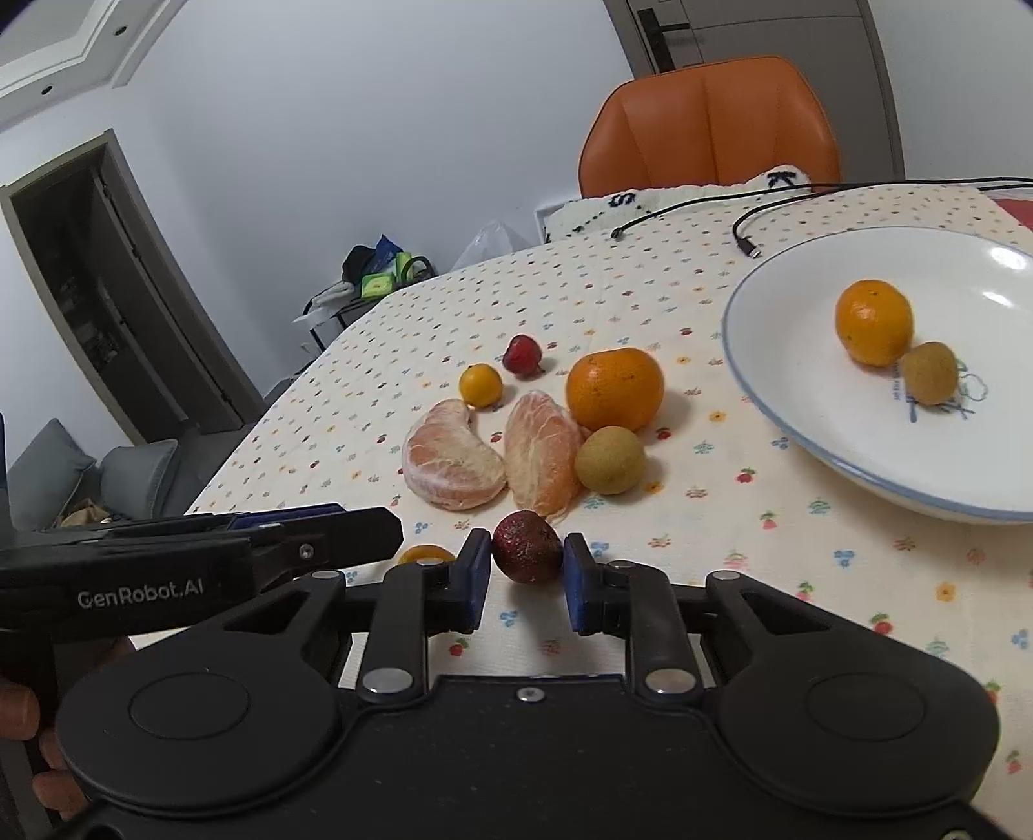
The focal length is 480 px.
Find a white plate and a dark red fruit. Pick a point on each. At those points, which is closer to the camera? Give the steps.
White plate: pixel (743, 362), depth ≈ 16.7 cm
Dark red fruit: pixel (527, 546), depth ≈ 14.1 cm
Comparison: 14.1 < 16.7
Closer to the camera: dark red fruit
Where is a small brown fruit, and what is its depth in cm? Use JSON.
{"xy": [928, 373], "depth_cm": 13.9}
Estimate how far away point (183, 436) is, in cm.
295.8
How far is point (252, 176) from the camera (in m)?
1.78
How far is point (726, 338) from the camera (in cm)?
17.7
